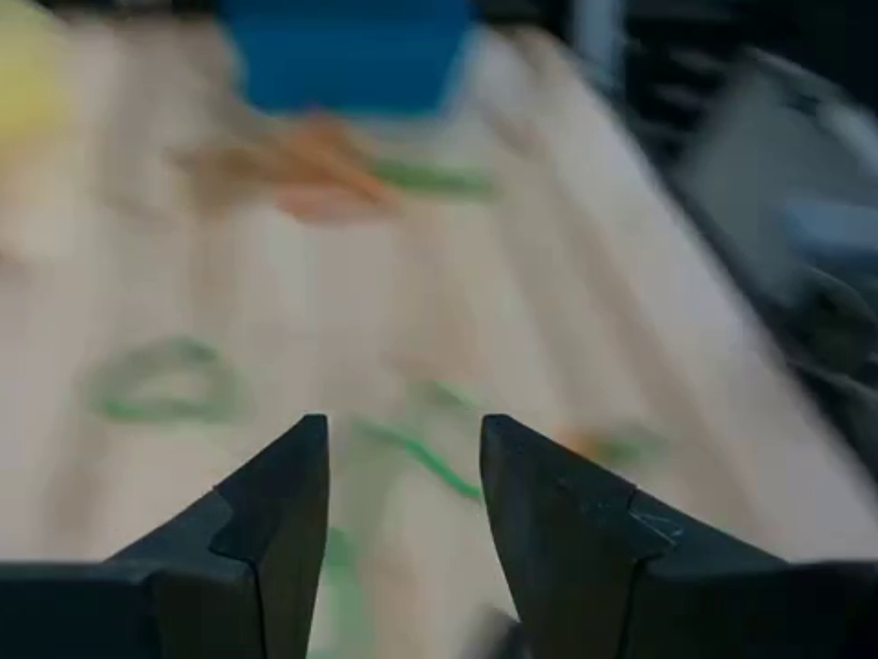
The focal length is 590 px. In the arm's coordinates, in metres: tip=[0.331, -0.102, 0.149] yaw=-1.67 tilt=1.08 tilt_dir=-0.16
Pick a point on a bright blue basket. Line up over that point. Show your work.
Bright blue basket: at (341, 55)
Where the gripper would land: (335, 655)
Gap right in the picture: about -0.007 m
Gap up in the picture: about 0.394 m
Picture right, in the arm's axes = (cos(yaw), sin(yaw)) = (cos(-1.67), sin(-1.67)) = (-0.099, -0.995)
Picture up, in the arm's axes = (-sin(yaw), cos(yaw)) = (0.995, -0.099)
Move = gap right * picture right + gap up * picture up = -0.007 * (-0.099, -0.995) + 0.394 * (0.995, -0.099) = (0.393, -0.032) m
Goal = tip + move = (0.331, -0.102) + (0.393, -0.032) = (0.724, -0.134) m
Length of the move = sqrt(0.393^2 + (-0.032)^2) = 0.394 m
Lined up already (within 0.02 m)? 0.394 >= 0.02, so no
